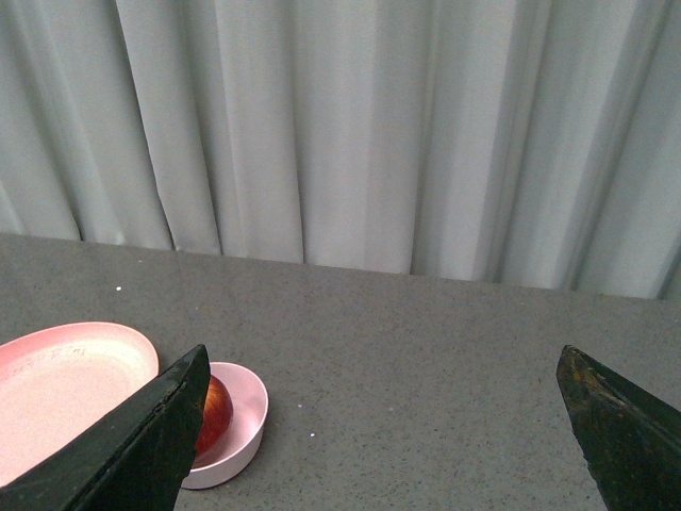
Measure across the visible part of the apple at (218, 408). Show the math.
Real span ~ 5.7 cm
Edge pixels: (210, 448), (224, 384)
Span in pixels = sqrt((224 - 210)**2 + (448 - 384)**2) = 66 px
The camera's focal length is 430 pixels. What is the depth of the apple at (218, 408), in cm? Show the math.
Depth = focal length * real span / span in pixels = 430 * 5.7 / 66 = 37.1 cm
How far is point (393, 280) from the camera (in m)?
0.66
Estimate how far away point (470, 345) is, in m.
0.53
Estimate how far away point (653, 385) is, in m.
0.48
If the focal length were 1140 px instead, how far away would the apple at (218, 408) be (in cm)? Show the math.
Depth = focal length * real span / span in pixels = 1140 * 5.7 / 66 = 98.5 cm
